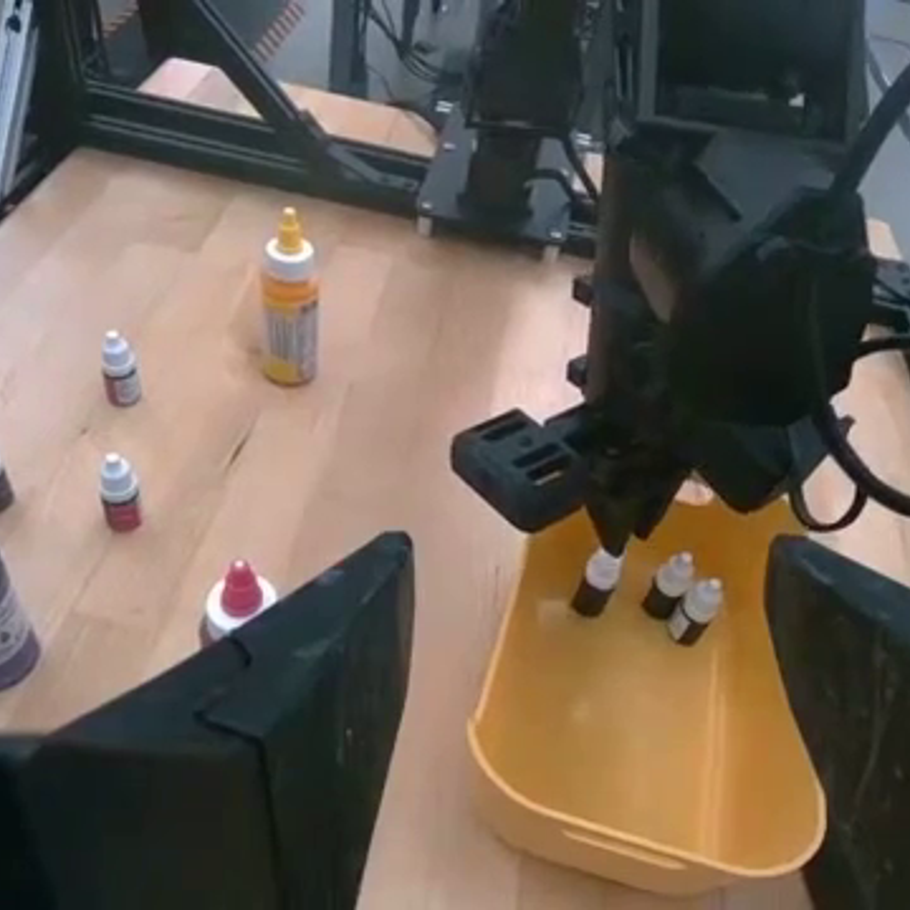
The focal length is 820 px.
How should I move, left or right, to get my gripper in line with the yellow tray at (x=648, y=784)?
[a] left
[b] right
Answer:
b
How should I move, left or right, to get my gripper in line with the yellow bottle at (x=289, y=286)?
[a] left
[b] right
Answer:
a
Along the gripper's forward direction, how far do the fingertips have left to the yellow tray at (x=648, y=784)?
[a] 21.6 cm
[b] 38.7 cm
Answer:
a
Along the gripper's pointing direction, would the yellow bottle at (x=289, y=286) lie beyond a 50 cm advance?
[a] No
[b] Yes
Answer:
a
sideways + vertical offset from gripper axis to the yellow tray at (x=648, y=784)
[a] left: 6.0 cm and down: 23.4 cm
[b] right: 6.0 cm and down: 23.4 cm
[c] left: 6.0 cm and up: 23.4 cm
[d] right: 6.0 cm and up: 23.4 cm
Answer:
b
